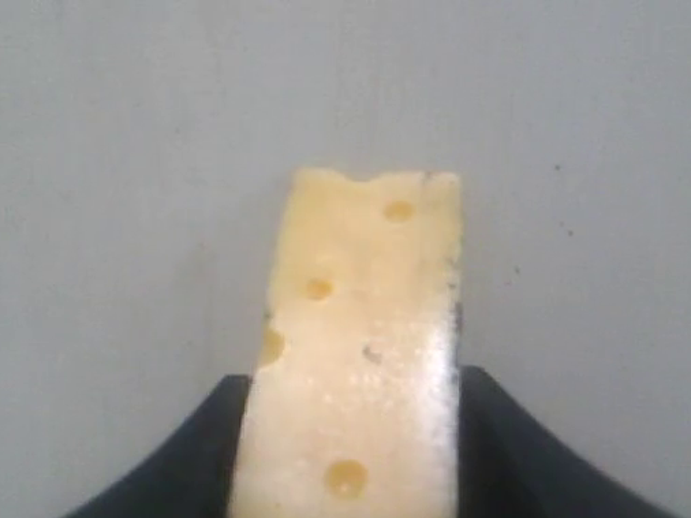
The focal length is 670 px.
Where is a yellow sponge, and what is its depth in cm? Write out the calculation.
Pixel: (355, 368)
Edges: (260, 356), (454, 360)
Span in the image = √((454 − 260)² + (360 − 356)²) = 194 px
True span ≈ 3.2 cm
Distance from the camera = focal length × true span ÷ span in the image = 670 × 3.2 ÷ 194 = 11.1 cm
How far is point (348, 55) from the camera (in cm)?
13.8
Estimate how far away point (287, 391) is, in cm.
10.8
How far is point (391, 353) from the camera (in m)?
0.11
